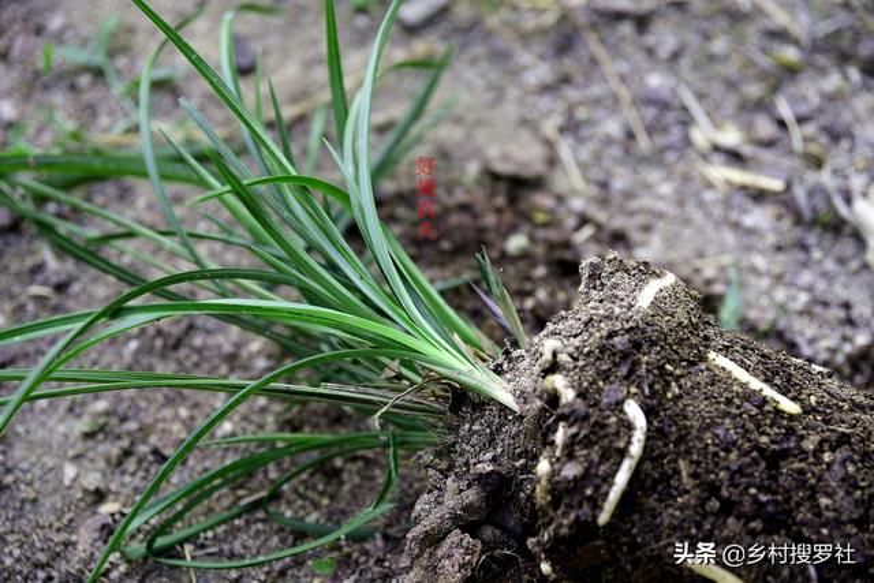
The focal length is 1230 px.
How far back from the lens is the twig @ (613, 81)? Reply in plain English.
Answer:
The depth of the twig @ (613, 81) is 440 millimeters.
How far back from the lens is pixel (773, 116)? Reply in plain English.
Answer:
The depth of pixel (773, 116) is 428 millimeters.
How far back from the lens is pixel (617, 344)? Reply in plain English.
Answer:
The depth of pixel (617, 344) is 274 millimeters.
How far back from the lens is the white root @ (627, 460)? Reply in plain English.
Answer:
The depth of the white root @ (627, 460) is 264 millimeters.
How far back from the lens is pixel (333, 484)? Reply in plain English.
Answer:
The depth of pixel (333, 484) is 340 millimeters.
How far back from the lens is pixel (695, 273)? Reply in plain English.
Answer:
The depth of pixel (695, 273) is 392 millimeters.
